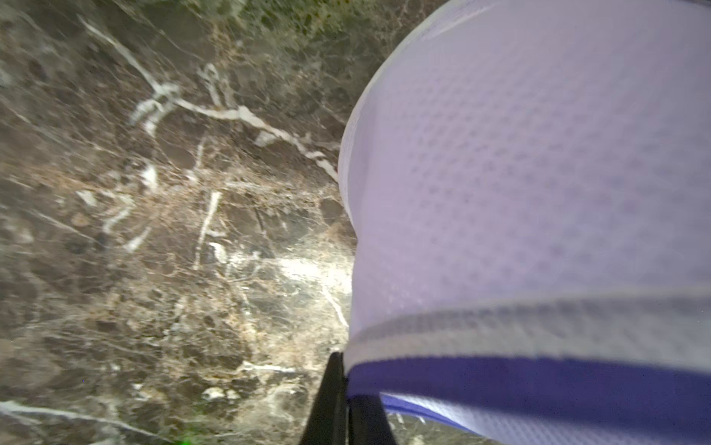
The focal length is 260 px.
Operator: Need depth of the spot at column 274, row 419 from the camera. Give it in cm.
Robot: The camera is 22.2 centimeters from the spot at column 274, row 419.
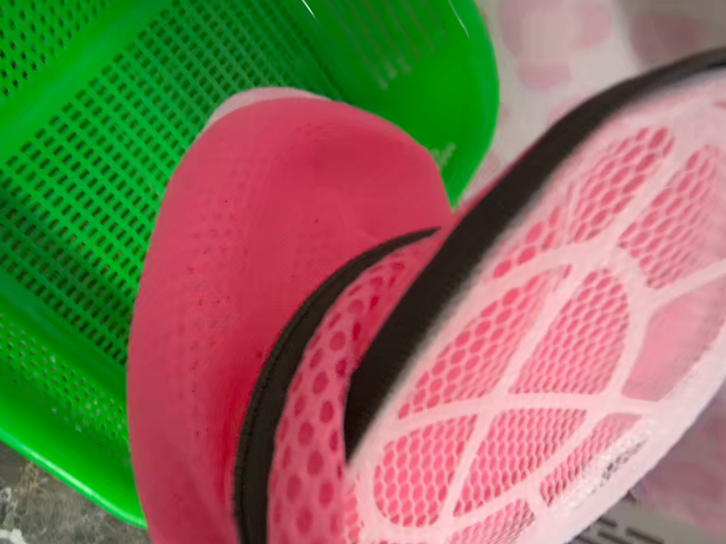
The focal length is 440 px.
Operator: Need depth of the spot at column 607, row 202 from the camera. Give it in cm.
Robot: The camera is 9.8 centimeters from the spot at column 607, row 202.
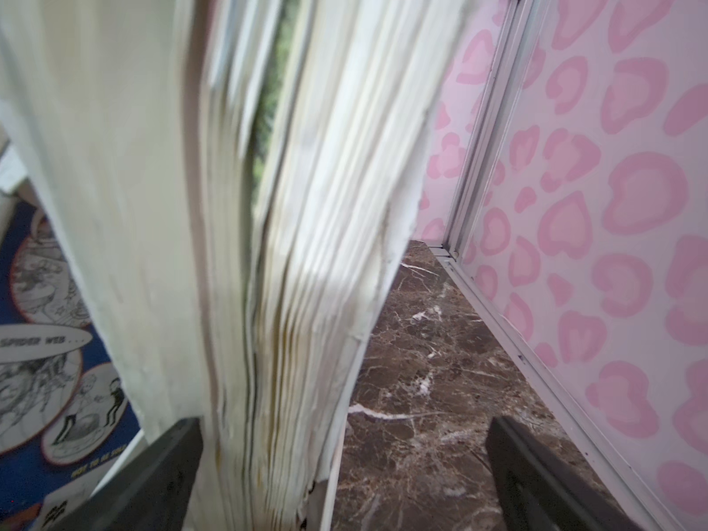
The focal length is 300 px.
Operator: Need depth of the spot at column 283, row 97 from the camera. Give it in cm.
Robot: The camera is 4.6 centimeters from the spot at column 283, row 97.
